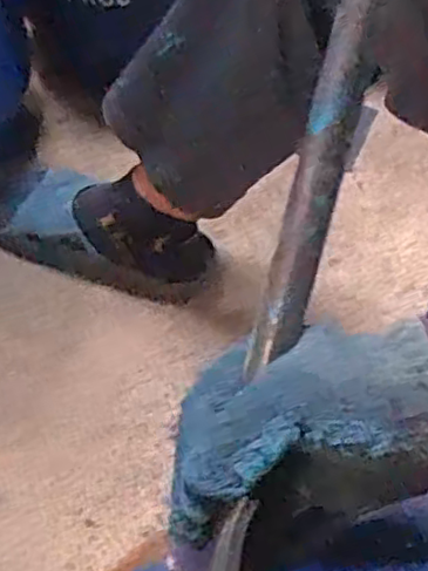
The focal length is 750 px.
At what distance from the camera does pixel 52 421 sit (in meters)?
0.730

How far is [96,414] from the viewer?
2.400ft

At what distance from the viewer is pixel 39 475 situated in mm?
701

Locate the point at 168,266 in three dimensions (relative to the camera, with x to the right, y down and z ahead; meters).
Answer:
(-0.048, -0.020, 0.782)

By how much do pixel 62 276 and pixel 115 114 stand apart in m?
0.223

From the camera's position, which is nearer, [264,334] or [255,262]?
[264,334]

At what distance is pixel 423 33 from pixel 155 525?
467 mm

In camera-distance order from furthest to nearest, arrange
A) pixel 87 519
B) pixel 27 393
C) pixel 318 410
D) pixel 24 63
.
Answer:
pixel 24 63 → pixel 27 393 → pixel 87 519 → pixel 318 410

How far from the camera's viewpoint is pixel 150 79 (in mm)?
629

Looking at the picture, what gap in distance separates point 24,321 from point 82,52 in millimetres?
327

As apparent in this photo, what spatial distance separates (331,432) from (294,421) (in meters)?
0.015

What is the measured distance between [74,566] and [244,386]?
15.98 inches

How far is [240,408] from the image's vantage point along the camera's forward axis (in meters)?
0.325

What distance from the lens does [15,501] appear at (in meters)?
0.687

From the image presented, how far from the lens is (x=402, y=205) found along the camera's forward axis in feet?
2.907

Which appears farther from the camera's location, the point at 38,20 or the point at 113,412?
the point at 38,20

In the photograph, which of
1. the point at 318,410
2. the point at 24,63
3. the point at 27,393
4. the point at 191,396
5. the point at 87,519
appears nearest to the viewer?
the point at 318,410

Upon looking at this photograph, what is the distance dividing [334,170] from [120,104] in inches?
14.98

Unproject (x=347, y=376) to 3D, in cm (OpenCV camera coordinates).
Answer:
(5.6, 3.8, 32.0)

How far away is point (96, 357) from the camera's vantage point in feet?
2.516

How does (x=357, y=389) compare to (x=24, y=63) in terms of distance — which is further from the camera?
(x=24, y=63)

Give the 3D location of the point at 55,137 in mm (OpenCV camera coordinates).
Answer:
(-194, -181, 911)

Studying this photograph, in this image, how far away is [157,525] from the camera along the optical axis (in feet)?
2.235
